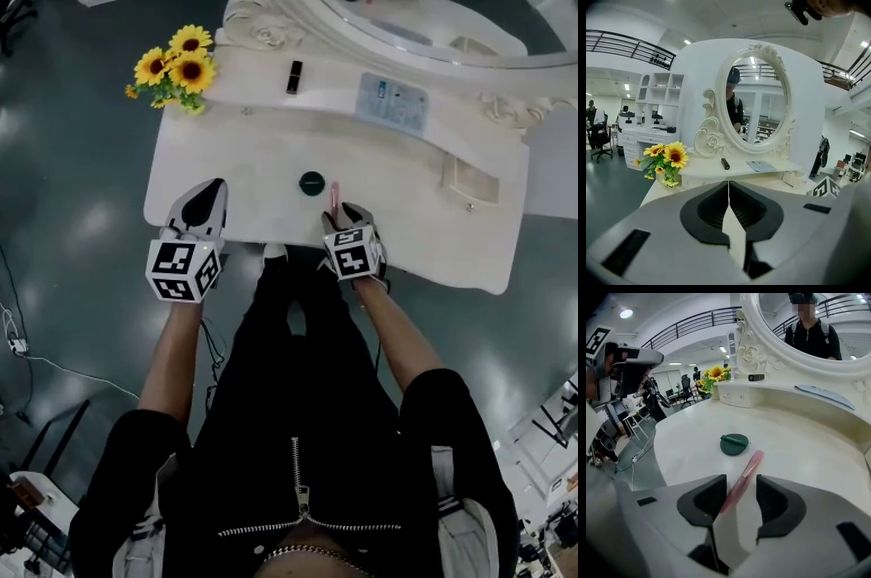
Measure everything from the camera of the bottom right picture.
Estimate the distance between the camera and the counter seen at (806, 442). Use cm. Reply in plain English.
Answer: The counter seen at (806, 442) appears at a camera distance of 13.4 centimeters.
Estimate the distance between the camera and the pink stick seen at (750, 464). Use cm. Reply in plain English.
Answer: The pink stick seen at (750, 464) appears at a camera distance of 12.9 centimeters.
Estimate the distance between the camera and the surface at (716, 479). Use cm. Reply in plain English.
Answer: The surface at (716, 479) appears at a camera distance of 9.8 centimeters.
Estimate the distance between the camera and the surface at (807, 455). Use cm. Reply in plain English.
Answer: The surface at (807, 455) appears at a camera distance of 11.3 centimeters.
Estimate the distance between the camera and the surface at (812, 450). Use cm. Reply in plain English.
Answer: The surface at (812, 450) appears at a camera distance of 11.6 centimeters.
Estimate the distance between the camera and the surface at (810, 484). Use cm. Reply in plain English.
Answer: The surface at (810, 484) appears at a camera distance of 7.9 centimeters.
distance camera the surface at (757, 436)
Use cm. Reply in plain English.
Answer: From the viewpoint of this photo, the surface at (757, 436) is 17.7 centimeters away.
